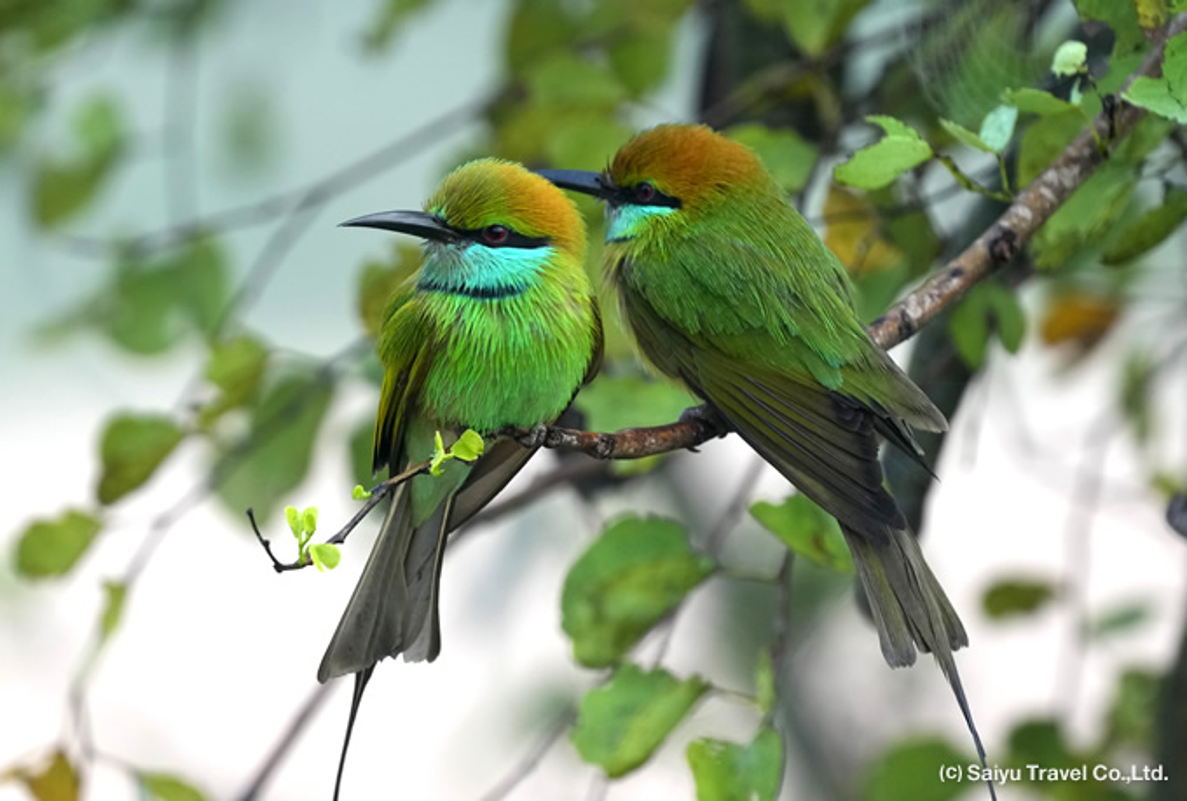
Length of the straight line joining the green bee-eater seen at (x=772, y=351) and the spot at pixel (x=435, y=486)? Tell me briefly.
Best guess: 9.6 centimetres.
Length of the straight line joining the spot at pixel (x=440, y=492) and the spot at pixel (x=569, y=360)? Tell me briefly.
Best guess: 4.0 centimetres.
i need the depth for the green bee-eater seen at (x=772, y=351)
Answer in a sentence.
I'd estimate 50.1 centimetres.
How much distance separates the camera from the spot at pixel (x=569, y=360)? Answer in a sentence.
The camera is 45.8 centimetres from the spot at pixel (x=569, y=360).
which one is more distant the spot at pixel (x=259, y=487) or the spot at pixel (x=435, y=486)
Answer in a sentence.
My answer is the spot at pixel (x=259, y=487).
